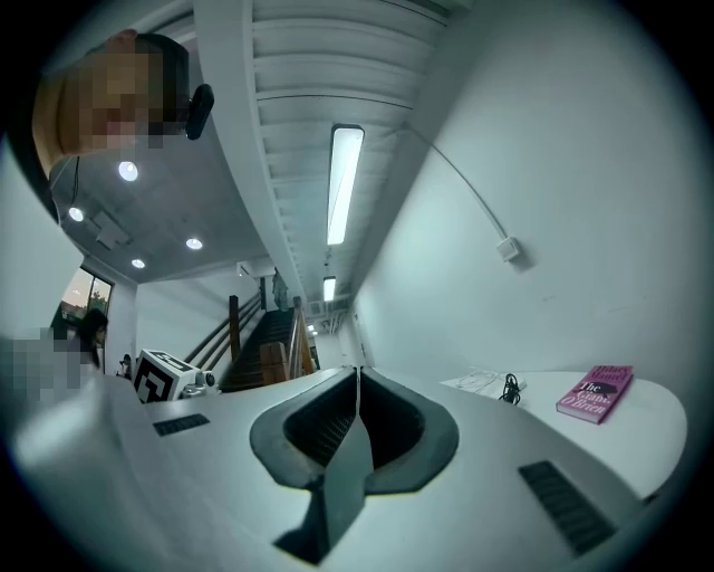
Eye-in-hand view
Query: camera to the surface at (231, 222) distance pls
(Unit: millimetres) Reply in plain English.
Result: Relative to the camera, the surface at (231, 222) sits at a depth of 2102 mm.
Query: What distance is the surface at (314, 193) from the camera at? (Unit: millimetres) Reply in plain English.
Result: From the lens, the surface at (314, 193) is about 1517 mm away.
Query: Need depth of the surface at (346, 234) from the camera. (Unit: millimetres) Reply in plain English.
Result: The surface at (346, 234) lies at roughly 2217 mm from the camera.
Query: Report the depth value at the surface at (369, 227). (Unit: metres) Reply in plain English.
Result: The camera sees the surface at (369, 227) at a depth of 2.199 m.
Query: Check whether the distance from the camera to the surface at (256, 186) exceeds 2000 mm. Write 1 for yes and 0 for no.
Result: 0
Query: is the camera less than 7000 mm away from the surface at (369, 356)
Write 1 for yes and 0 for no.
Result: 1
